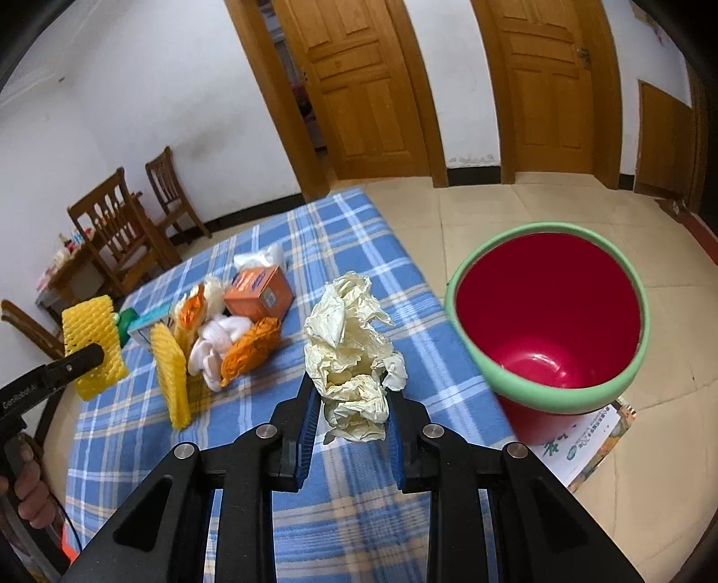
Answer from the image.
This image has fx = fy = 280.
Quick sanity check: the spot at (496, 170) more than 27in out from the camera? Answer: yes
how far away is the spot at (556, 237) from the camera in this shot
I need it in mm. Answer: 282mm
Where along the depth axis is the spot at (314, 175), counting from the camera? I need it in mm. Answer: 1805mm
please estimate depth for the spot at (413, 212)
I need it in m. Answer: 1.441m
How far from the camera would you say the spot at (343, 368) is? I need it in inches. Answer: 4.2in
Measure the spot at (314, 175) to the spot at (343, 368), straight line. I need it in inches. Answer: 77.5in
